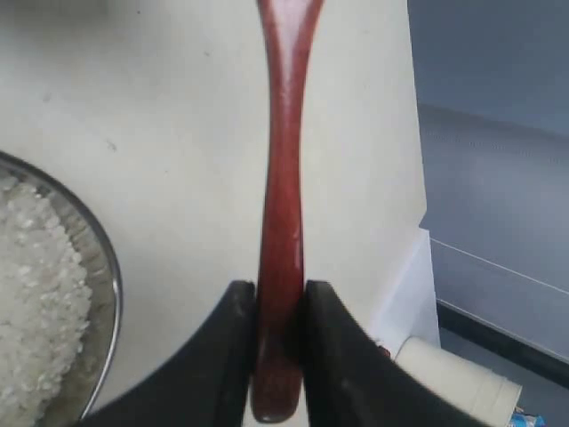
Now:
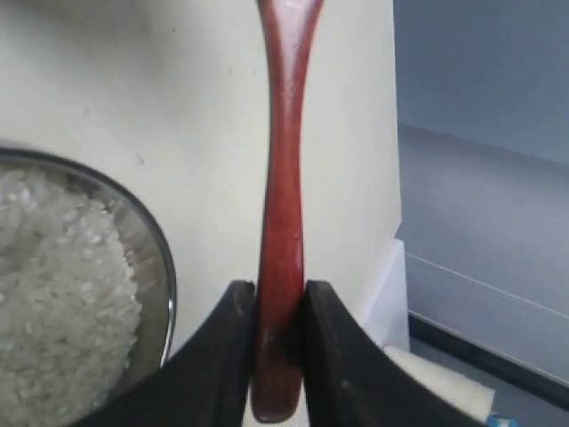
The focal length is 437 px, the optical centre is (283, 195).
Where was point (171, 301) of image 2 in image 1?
[117, 287]
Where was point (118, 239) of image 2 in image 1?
[60, 224]
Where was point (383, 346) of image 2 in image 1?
[406, 339]
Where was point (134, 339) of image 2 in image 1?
[86, 324]
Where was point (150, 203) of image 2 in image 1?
[127, 188]
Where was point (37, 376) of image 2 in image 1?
out of view
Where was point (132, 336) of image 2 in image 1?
[82, 321]
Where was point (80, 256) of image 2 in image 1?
[12, 239]
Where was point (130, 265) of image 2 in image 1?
[77, 250]
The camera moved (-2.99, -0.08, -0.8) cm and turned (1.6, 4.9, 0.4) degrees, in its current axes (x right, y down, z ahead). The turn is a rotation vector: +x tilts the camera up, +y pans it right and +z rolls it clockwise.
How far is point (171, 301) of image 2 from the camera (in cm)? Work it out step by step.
Match in image 1: (117, 287)
Lens distortion: small
Corrected for the turn = (117, 287) rotated by (-1.6, -4.9, -0.4) degrees = (72, 305)
Parallax in x = 72 − 171 = -99 px
Pixels from centre = 72 − 283 = -211 px
Depth = (focal length × move right − pixels from centre × move ahead) ÷ parallax = (437 × (-2.99) − (-211) × (-0.8)) ÷ (-99) = (-1306.63 − 168.8) ÷ (-99) = -1475.43 ÷ (-99) = 14.9 cm
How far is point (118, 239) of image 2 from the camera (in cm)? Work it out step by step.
Match in image 1: (60, 224)
Lens distortion: small
Corrected for the turn = (60, 224) rotated by (-1.6, -4.9, -0.4) degrees = (10, 240)
Parallax in x = 10 − 118 = -108 px
Pixels from centre = 10 − 283 = -273 px
Depth = (focal length × move right − pixels from centre × move ahead) ÷ parallax = (437 × (-2.99) − (-273) × (-0.8)) ÷ (-108) = (-1306.63 − 218.4) ÷ (-108) = -1525.03 ÷ (-108) = 14.1 cm
